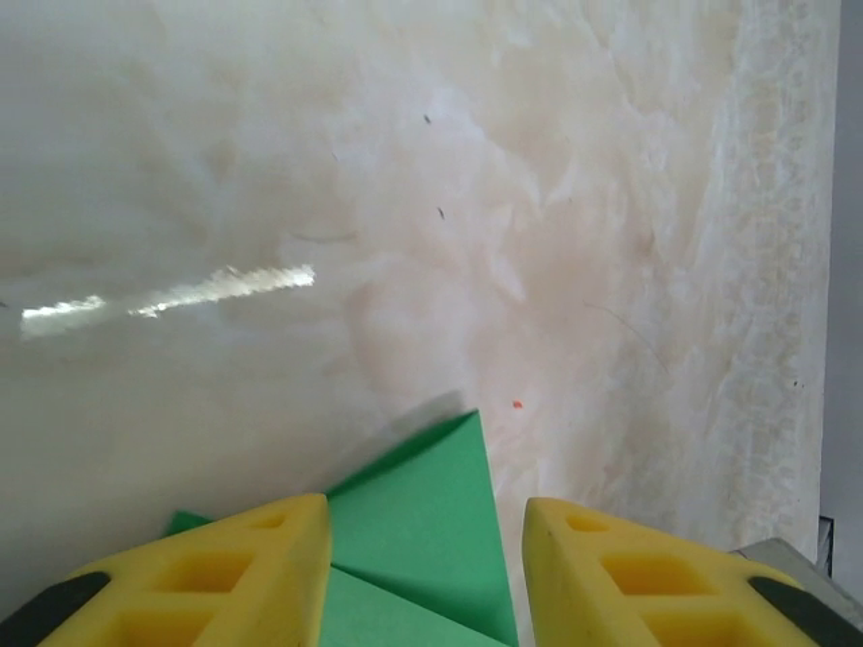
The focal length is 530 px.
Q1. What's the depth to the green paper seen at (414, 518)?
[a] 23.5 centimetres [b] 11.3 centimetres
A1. b

